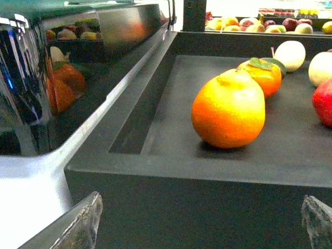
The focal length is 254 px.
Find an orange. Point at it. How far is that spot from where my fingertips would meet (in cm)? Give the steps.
Where the fingertips would meet: pixel (201, 203), depth ≈ 10.2 cm
Orange: pixel (229, 109), depth ≈ 27.1 cm
Forward = object depth − fingertip depth = 27.1 − 10.2 = 16.9 cm
Right of the fingertips ≈ 4.4 cm
Down from the fingertips ≈ -6.5 cm
Straight-line distance = √(forward² + right² + down²) = √(16.9² + 4.4² + (-6.5)²) = 18.6 cm
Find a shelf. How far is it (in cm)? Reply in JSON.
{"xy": [230, 204], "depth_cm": 17.8}
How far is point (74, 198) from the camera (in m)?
0.18
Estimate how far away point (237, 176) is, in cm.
17.3
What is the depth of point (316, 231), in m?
0.09
